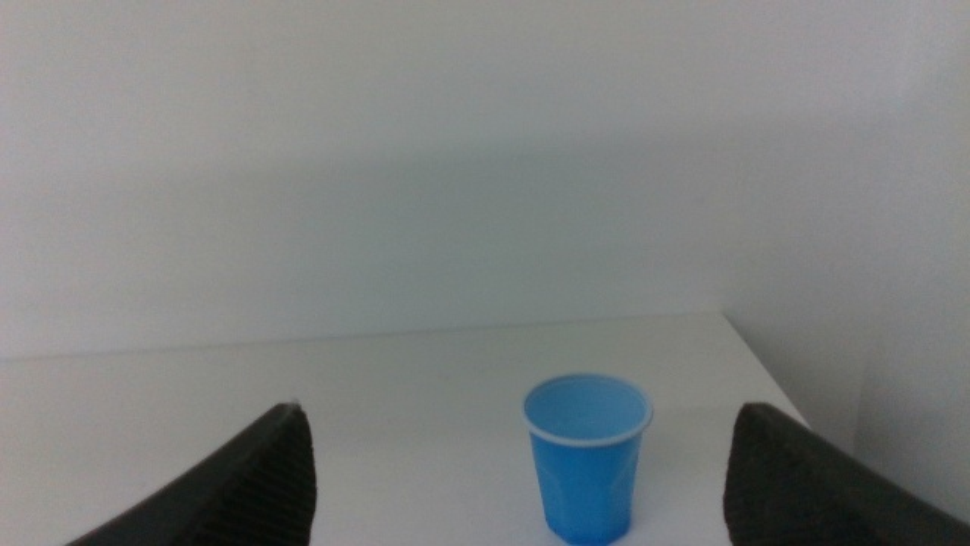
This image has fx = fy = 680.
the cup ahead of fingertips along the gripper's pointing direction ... 19 cm
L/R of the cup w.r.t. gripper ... right
